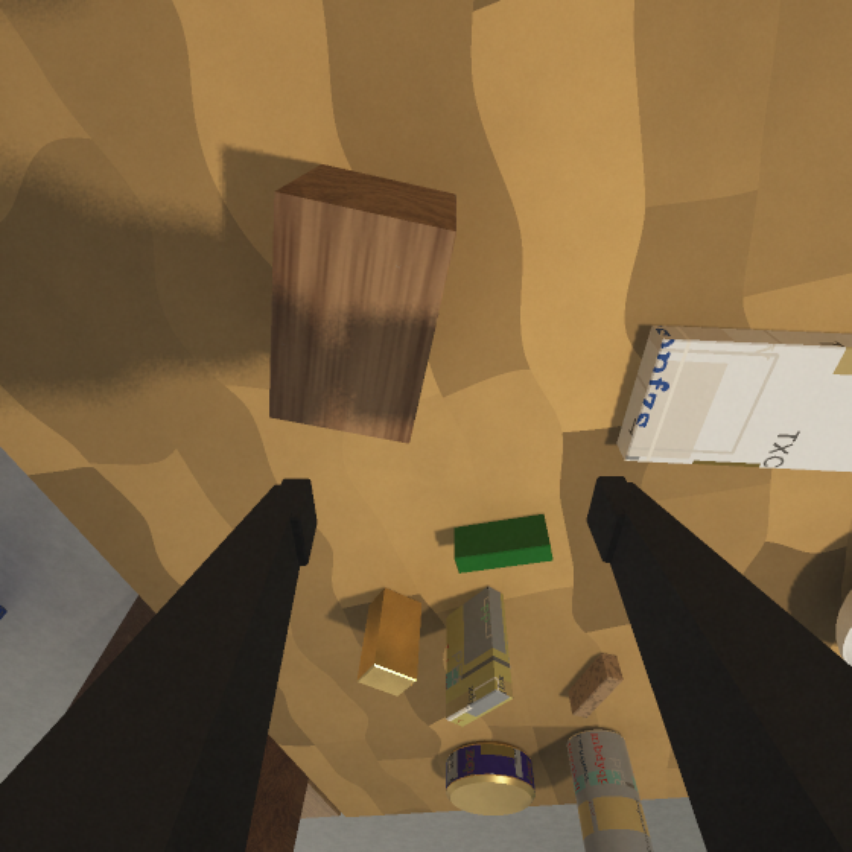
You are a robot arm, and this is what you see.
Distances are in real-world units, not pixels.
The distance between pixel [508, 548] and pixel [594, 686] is 7.1 inches.
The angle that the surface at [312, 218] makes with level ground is 0°.
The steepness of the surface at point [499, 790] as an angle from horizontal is 1°.
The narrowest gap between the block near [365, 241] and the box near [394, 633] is 7.0 inches.
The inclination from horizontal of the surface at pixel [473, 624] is 90°.
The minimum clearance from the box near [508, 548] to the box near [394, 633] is 2.7 inches.
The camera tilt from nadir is 34°.
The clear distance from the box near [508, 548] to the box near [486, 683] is 1.9 inches.
